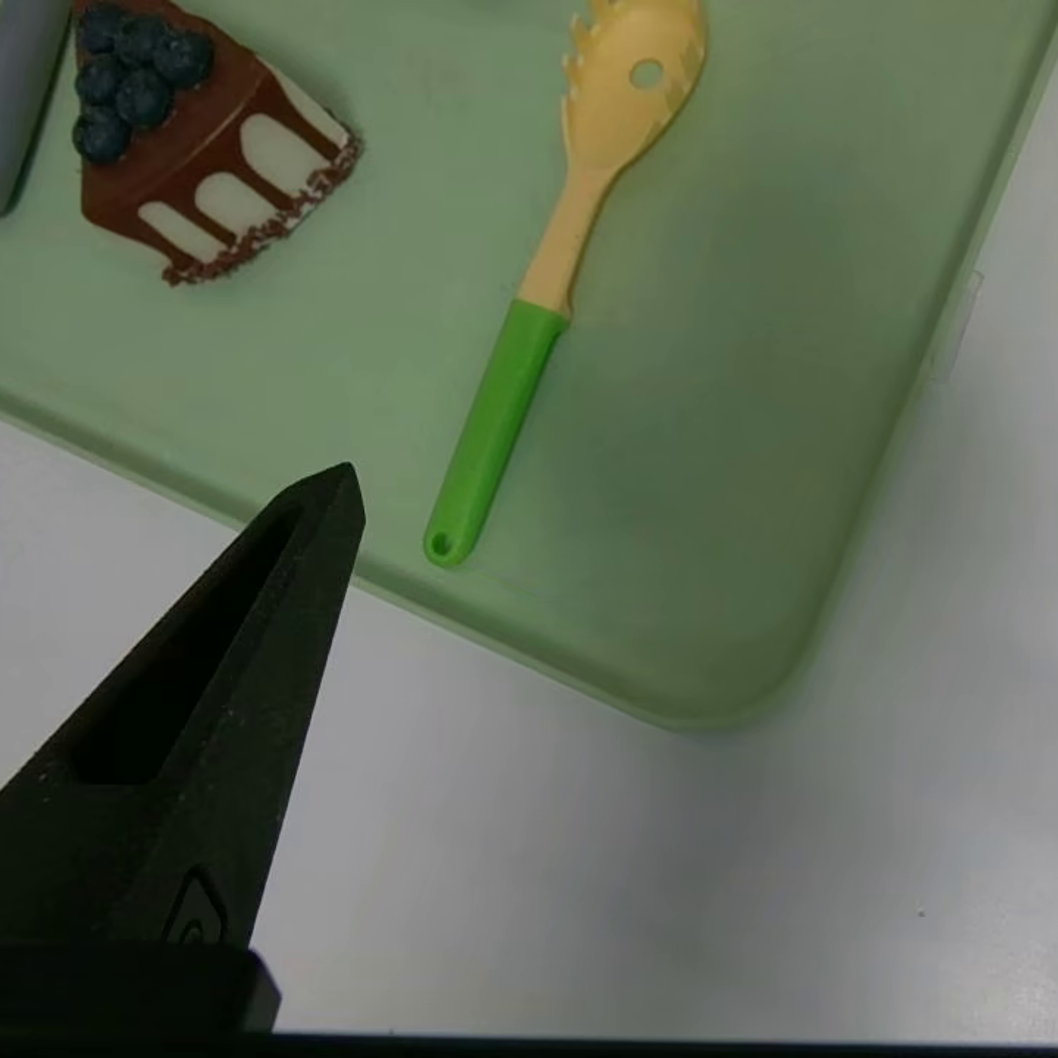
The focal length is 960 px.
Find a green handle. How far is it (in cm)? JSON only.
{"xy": [531, 332], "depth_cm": 26.3}
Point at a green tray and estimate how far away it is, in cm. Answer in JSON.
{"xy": [785, 244], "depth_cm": 26.1}
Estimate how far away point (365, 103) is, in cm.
29.8
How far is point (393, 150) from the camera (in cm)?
29.4
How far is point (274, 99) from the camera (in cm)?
26.3
